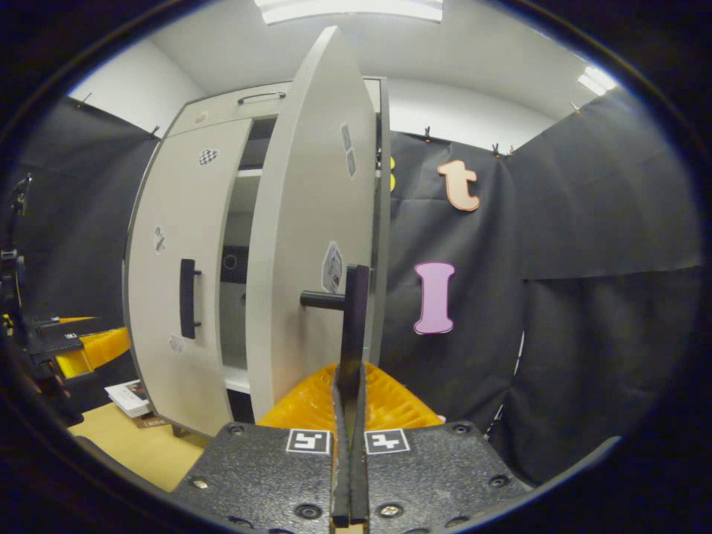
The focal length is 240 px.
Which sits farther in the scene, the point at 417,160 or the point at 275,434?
the point at 417,160

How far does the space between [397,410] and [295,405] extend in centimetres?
4.2

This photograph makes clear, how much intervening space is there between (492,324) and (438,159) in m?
0.530

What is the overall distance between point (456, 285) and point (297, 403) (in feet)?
1.779

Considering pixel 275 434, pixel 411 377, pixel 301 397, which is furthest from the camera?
pixel 411 377

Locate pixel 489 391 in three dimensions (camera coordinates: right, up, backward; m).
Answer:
(0.395, -0.406, -0.521)

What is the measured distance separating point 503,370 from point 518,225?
47.7 centimetres

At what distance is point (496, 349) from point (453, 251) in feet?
1.107

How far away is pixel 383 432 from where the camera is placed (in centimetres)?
6.0

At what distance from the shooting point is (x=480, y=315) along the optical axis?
0.547 metres

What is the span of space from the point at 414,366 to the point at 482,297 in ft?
0.865

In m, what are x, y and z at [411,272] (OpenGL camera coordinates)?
(0.131, -0.014, -0.546)

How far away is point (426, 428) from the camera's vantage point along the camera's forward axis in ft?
0.196

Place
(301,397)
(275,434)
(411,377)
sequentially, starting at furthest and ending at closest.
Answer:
(411,377) > (301,397) > (275,434)

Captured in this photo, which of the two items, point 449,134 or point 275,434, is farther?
point 449,134

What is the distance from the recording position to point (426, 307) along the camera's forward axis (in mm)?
539

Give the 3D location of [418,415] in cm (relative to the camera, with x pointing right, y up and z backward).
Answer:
(2.5, -6.6, -7.4)

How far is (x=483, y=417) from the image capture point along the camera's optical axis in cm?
51.0

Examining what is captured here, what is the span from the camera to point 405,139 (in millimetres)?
560

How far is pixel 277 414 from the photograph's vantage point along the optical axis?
0.240ft

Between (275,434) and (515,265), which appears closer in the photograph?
(275,434)

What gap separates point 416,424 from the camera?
0.068m

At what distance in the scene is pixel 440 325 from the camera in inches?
21.20
